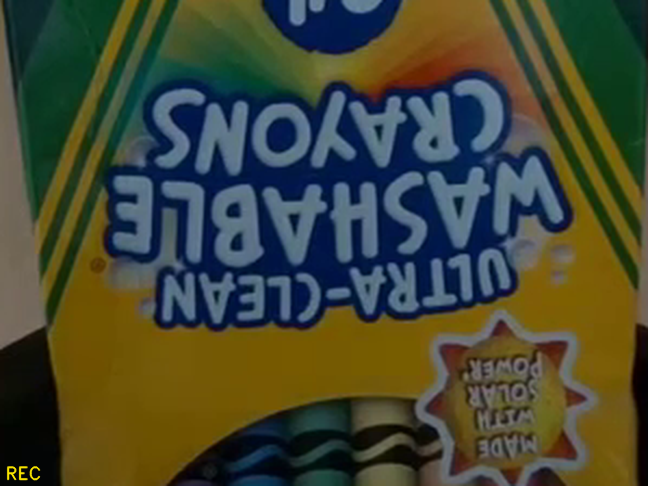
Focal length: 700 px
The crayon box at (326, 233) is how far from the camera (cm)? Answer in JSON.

{"estimate_cm": 8.6}

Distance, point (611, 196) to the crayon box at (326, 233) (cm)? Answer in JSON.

{"estimate_cm": 3.6}

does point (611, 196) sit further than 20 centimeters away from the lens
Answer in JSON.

{"estimate": false}

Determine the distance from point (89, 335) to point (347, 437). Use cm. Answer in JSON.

{"estimate_cm": 3.4}

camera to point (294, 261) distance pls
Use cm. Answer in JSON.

{"estimate_cm": 8.5}

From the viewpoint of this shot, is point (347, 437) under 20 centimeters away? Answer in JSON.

{"estimate": true}

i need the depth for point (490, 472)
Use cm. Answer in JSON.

{"estimate_cm": 9.2}

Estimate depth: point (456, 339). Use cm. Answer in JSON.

{"estimate_cm": 8.9}

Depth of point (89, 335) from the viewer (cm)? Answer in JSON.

{"estimate_cm": 8.4}

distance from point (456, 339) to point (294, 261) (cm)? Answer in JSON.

{"estimate_cm": 2.3}

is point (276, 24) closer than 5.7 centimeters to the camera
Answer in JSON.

{"estimate": false}

